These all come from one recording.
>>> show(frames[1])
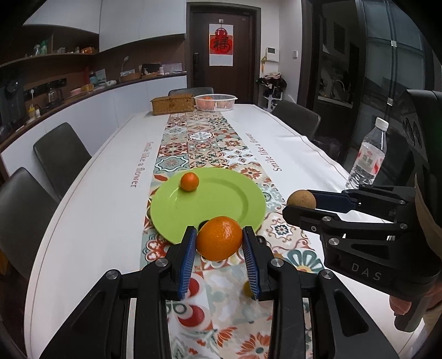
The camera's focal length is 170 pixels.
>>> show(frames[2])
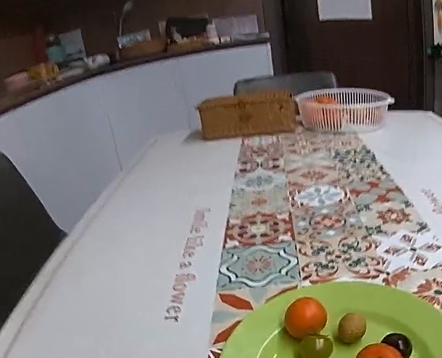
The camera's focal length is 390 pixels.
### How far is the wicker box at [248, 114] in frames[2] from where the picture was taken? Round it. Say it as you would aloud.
One hundred four centimetres

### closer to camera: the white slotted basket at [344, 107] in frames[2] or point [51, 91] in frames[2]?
The white slotted basket at [344, 107] in frames[2]

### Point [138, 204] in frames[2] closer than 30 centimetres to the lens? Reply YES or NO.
NO

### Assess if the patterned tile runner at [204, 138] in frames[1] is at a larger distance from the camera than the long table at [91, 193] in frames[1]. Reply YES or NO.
YES

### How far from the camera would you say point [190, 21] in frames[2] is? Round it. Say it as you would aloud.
Two hundred nine centimetres

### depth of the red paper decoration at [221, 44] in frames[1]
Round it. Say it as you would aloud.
One hundred seventy-two centimetres

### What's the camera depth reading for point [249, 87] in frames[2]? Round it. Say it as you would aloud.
One hundred thirty-two centimetres

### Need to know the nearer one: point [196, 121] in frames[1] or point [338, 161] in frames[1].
Point [196, 121] in frames[1]

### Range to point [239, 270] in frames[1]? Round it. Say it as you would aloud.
Twenty-three centimetres

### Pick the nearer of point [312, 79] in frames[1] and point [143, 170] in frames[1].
Point [143, 170] in frames[1]

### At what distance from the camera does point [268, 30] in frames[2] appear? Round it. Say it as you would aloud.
Two hundred nine centimetres

